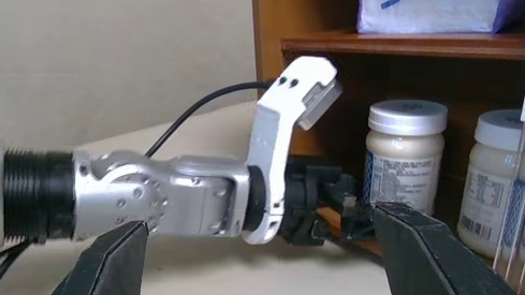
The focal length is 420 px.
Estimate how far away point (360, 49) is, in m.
0.267
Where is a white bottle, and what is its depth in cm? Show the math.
Pixel: (406, 143)
Edge pixels: (367, 151), (441, 158)
Size in the image = √((441 − 367)² + (158 − 151)²) = 74 px
Physical size ≈ 4.6 cm
Distance = focal length × physical size / size in the image = 420 × 4.6 / 74 = 26.1 cm
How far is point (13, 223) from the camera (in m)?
0.228
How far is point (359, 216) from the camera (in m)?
0.284
